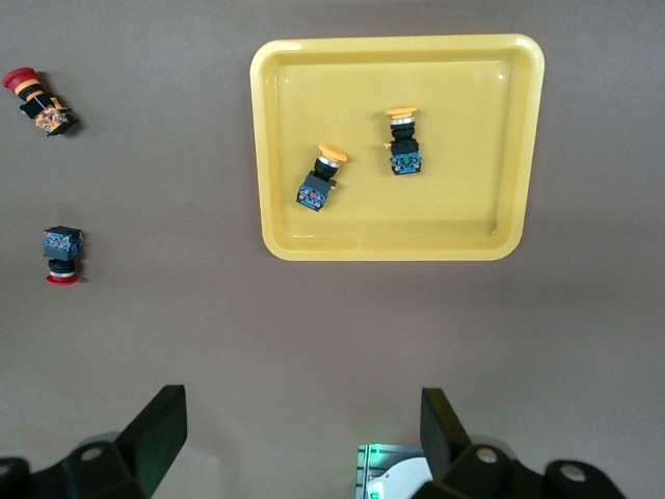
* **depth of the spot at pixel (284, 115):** 50.1 cm
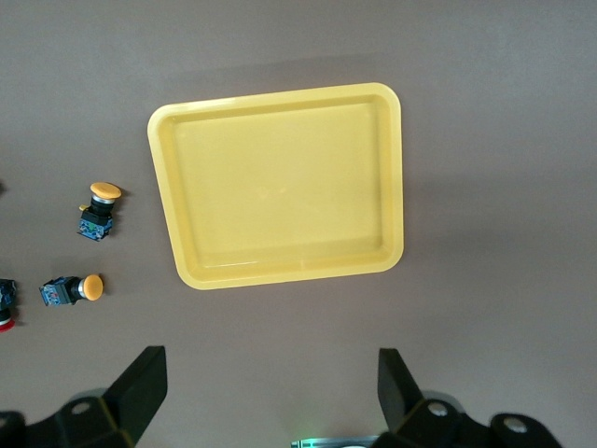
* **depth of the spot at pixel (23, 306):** 57.2 cm
